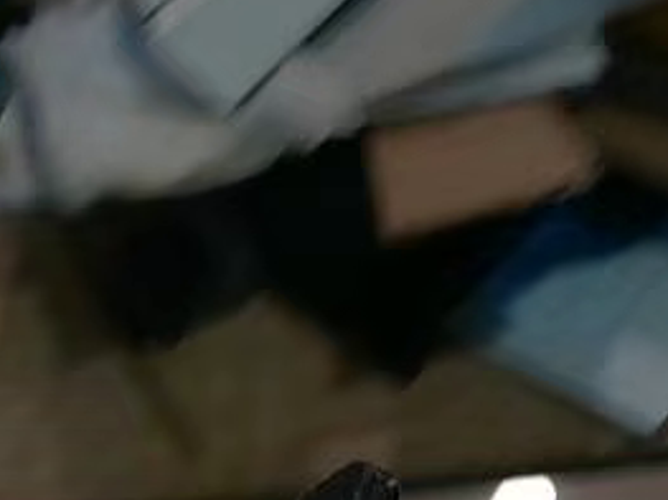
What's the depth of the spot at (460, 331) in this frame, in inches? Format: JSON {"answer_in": 9.0}
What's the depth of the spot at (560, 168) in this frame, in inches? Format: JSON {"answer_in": 7.7}
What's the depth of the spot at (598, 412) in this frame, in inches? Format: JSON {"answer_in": 8.3}
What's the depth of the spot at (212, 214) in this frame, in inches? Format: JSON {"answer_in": 10.4}
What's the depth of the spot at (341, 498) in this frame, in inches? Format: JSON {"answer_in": 3.8}
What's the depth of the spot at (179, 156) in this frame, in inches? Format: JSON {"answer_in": 8.7}
